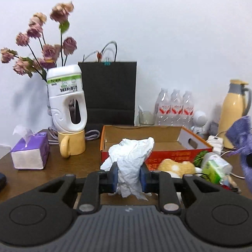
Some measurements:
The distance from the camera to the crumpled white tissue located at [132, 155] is 142 mm.
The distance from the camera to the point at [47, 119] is 706 mm.
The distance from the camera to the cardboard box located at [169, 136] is 570 mm.
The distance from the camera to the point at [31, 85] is 654 mm.
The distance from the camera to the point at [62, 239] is 36 mm.
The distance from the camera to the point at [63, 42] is 454 mm.
